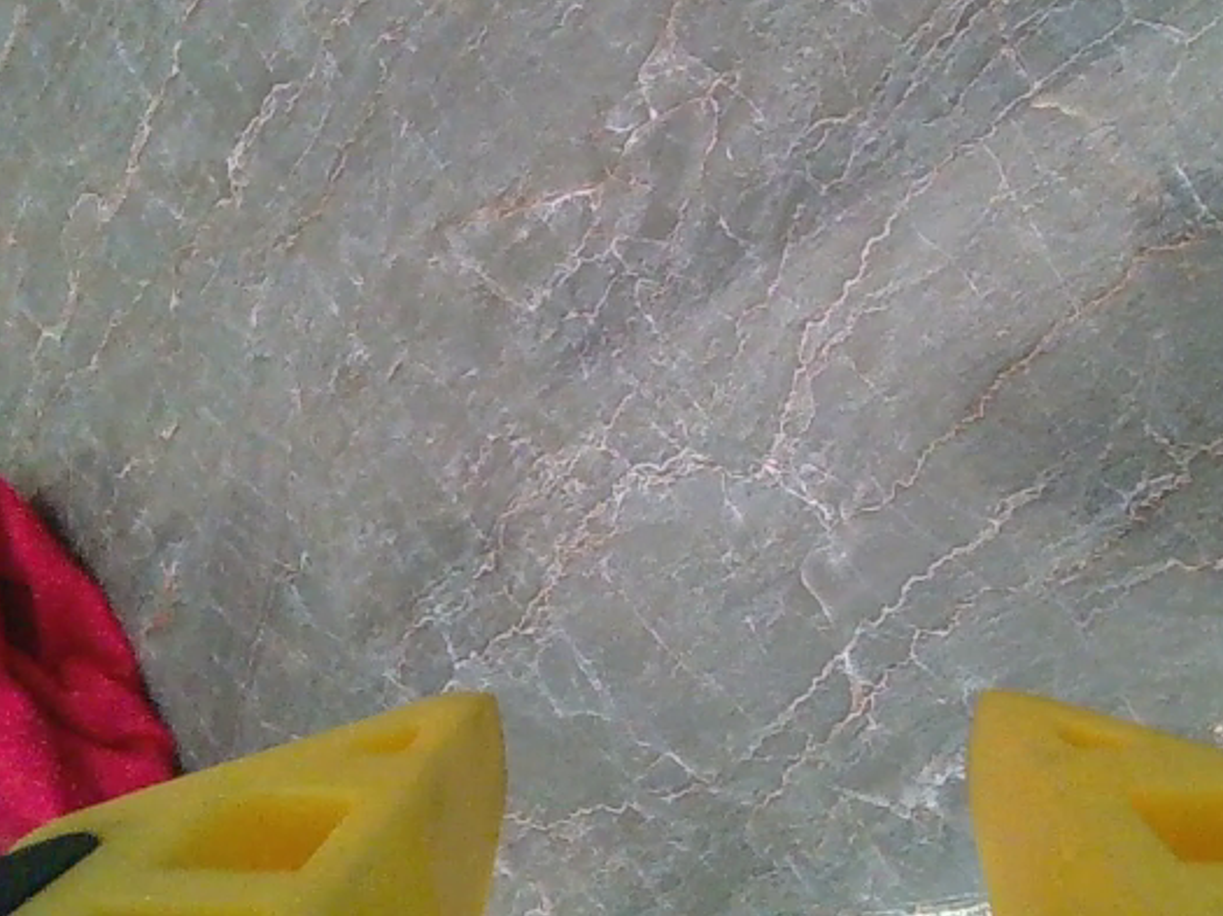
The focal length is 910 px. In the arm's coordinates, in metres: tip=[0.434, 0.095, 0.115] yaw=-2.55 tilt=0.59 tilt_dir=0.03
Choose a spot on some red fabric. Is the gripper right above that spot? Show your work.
Red fabric: at (73, 737)
Spot straight below the gripper: (976, 508)
Error right in the image: about -0.304 m
Error up in the image: about -0.120 m
Image right, in the arm's axes = (cos(yaw), sin(yaw)) = (cos(-2.55), sin(-2.55)) = (-0.830, -0.558)
Image up, in the arm's axes = (-sin(yaw), cos(yaw)) = (0.558, -0.830)
Move = error right * image right + error up * image up = -0.304 * (-0.830, -0.558) + (-0.120) * (0.558, -0.830) = (0.185, 0.269) m
Target = tip + move = (0.434, 0.095) + (0.185, 0.269) = (0.619, 0.364) m
Distance to move = sqrt(0.185^2 + 0.269^2) = 0.326 m
Lined up (within 0.02 m)? 0.326 >= 0.02, so no
